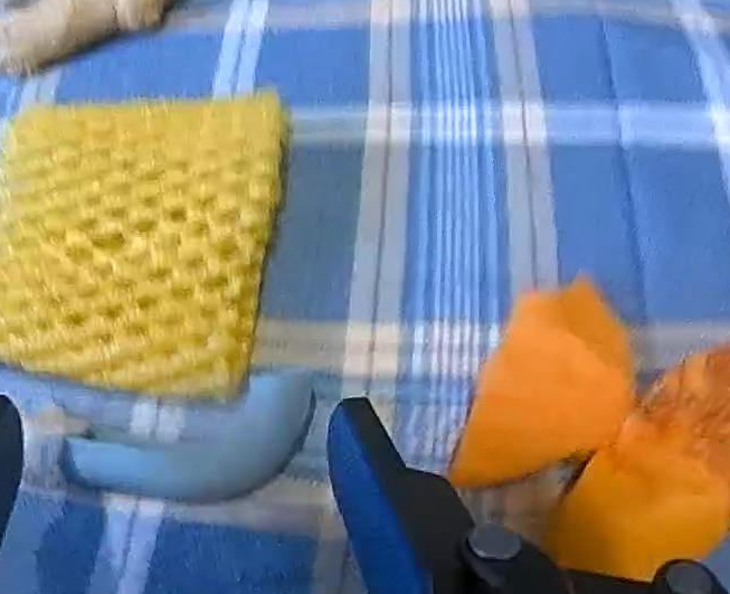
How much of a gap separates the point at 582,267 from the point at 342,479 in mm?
84

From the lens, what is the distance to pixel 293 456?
0.148 m

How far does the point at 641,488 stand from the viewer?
4.72 inches

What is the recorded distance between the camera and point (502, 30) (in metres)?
0.201

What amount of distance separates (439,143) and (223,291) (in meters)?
0.073

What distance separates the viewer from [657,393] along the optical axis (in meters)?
0.136

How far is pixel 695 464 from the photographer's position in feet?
0.386

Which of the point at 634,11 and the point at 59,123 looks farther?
the point at 634,11

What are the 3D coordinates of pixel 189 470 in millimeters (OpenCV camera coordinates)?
(-38, 39, 146)

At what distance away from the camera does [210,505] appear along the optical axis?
0.143 meters

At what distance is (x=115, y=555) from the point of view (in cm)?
13.8

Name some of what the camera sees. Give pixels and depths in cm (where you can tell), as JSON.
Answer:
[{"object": "yellow foam net", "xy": [128, 245]}, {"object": "orange crumpled wrapper", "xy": [619, 446], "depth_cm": 12.9}, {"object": "small light-blue scrap", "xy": [195, 463], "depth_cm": 14.7}]

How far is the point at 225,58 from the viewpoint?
0.204m

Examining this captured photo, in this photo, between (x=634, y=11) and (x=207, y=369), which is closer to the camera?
(x=207, y=369)

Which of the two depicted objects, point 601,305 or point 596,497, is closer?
point 596,497

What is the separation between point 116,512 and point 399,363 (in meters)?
0.072

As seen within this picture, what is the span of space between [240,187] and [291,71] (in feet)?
0.175

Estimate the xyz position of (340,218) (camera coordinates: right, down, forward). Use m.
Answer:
(-0.006, -0.020, 0.175)
